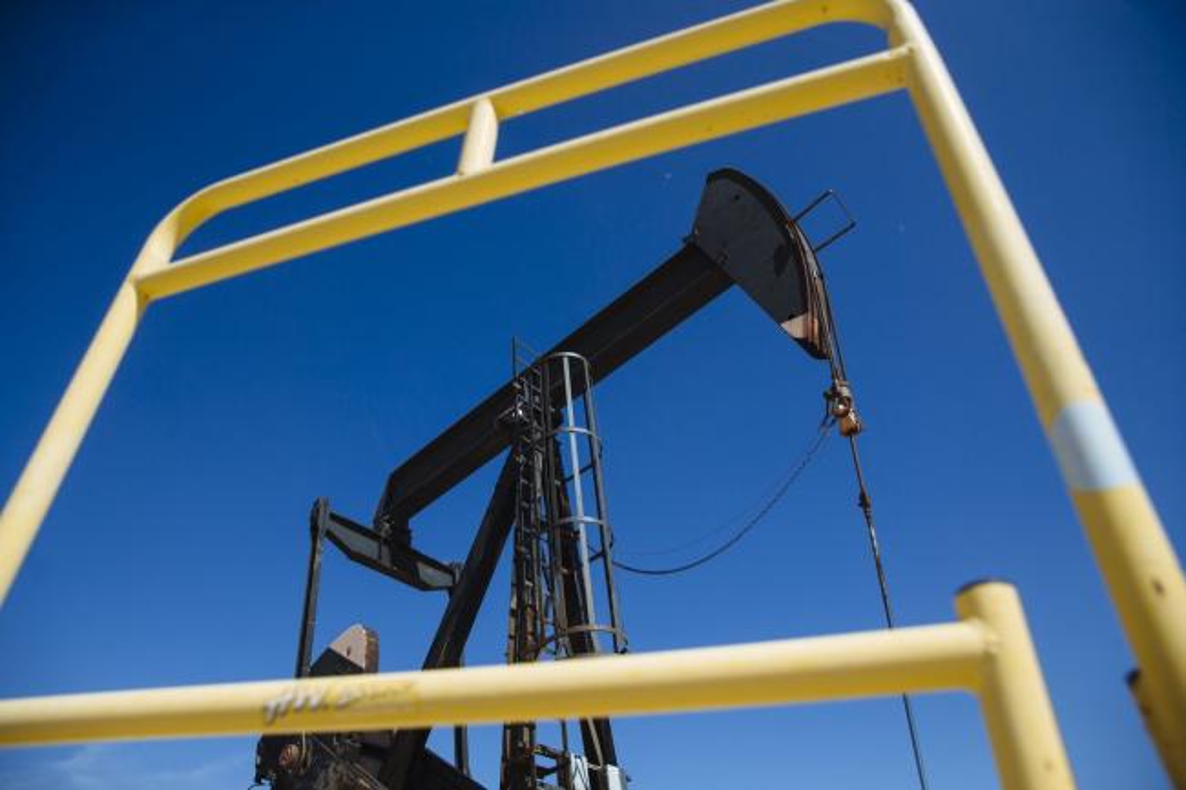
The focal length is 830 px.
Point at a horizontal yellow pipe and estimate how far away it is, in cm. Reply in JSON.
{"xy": [540, 168], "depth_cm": 80.3}
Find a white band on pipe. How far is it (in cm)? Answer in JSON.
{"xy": [1092, 447], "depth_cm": 47.8}
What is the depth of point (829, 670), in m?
0.46
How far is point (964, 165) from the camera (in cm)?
59.2
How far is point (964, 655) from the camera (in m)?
0.45
